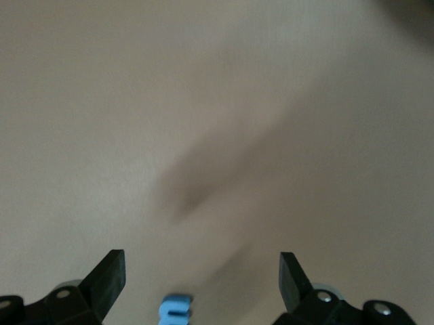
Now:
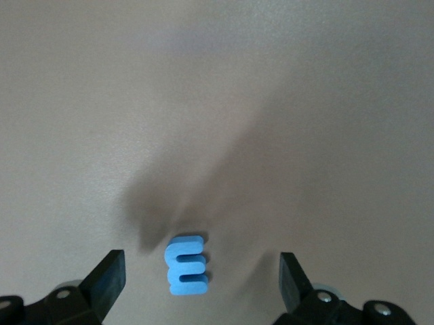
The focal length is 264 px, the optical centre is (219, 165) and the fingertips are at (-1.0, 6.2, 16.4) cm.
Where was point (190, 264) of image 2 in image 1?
[177, 319]
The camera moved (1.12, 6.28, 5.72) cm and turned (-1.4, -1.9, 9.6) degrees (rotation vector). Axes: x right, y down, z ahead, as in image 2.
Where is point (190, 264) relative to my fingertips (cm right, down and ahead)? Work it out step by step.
In image 1: (177, 319)
Lens distortion: small
Corrected for the turn = (177, 319) rotated by (1.4, 1.9, -9.6) degrees = (212, 314)
Parallax in y = 314 - 264 = 50 px
Pixels from centre = 314 - 165 = 149 px
Depth = (focal length * move down - pixels from centre * move ahead) / parallax = (264 * 6.28 - 149 * 5.72) / 50 = (1657.92 - 852.28) / 50 = 805.64 / 50 = 16.1 cm
Right of the camera = (x - centre x) * depth / focal length = (190 - 219) * 16.1 / 264 = -1.8 cm
Down from the camera = (y - centre y) * depth / focal length = (264 - 165) * 16.1 / 264 = 6.0 cm
From the fingertips = (right, down, depth) - fingertips = (-1.8, 6.0, 16.1) - (-1.0, 6.2, 16.4) = (-0.8, -0.2, -0.3) cm
Between the fingers? yes
